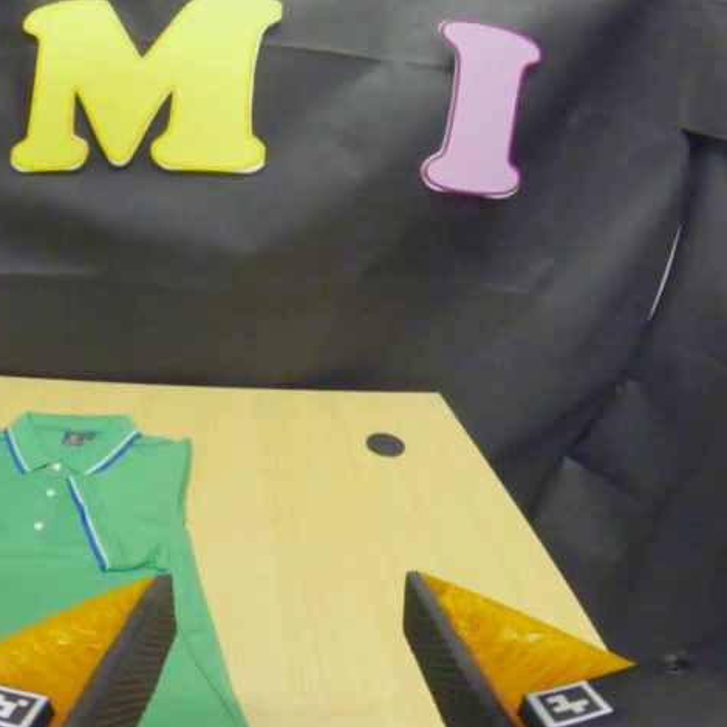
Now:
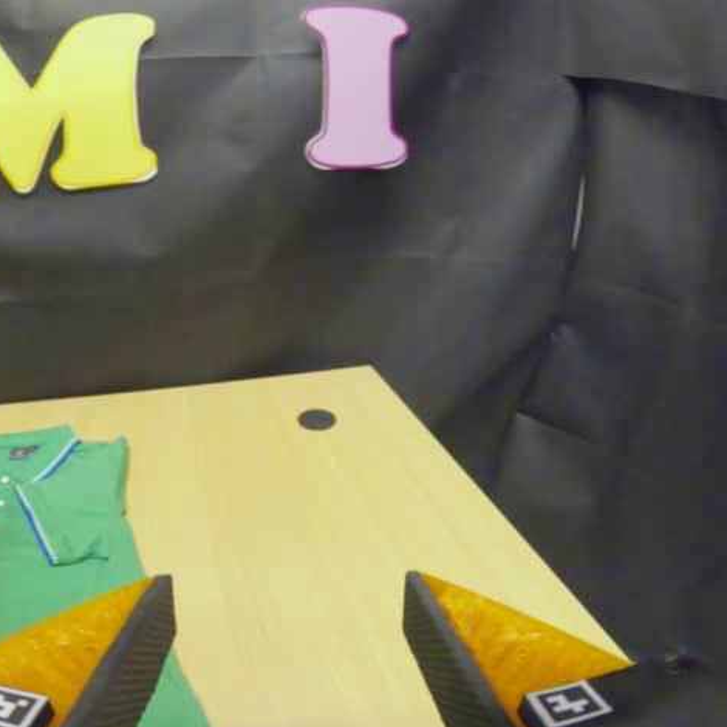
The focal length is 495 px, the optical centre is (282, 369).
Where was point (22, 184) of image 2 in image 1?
[117, 156]
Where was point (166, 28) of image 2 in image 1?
[293, 16]
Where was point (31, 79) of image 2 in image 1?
[142, 47]
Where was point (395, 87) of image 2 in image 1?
[519, 116]
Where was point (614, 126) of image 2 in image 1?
[720, 188]
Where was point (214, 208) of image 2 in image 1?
[318, 212]
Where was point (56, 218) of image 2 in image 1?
[148, 197]
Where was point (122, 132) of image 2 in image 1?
[233, 118]
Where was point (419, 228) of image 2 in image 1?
[515, 262]
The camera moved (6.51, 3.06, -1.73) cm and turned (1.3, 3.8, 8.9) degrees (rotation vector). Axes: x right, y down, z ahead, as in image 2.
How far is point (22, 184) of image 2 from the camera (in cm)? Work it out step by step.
In image 1: (117, 156)
Lens distortion: too large to triangulate
Estimated depth ≈ 58.7 cm
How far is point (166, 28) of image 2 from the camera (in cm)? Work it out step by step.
In image 1: (293, 16)
Lens distortion: too large to triangulate
Estimated depth ≈ 52.3 cm
